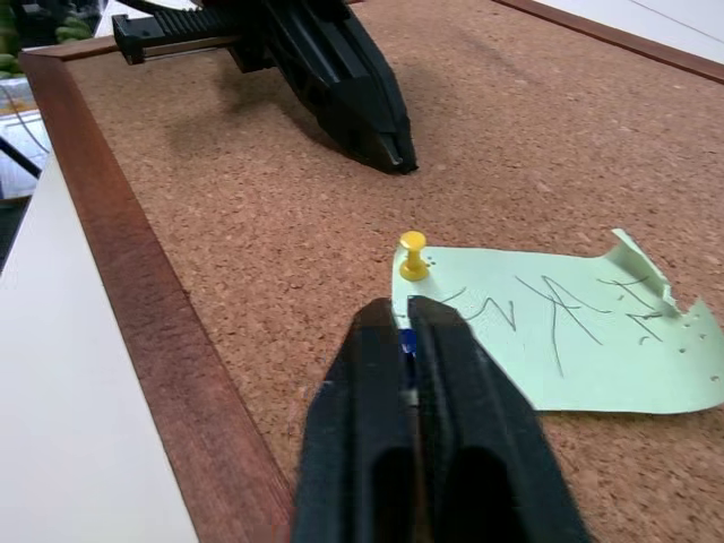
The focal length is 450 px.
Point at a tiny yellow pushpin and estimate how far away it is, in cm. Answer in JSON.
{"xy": [413, 257], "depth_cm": 11.8}
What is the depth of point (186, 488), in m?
0.084
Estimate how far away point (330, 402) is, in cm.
6.9
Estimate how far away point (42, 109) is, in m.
0.187
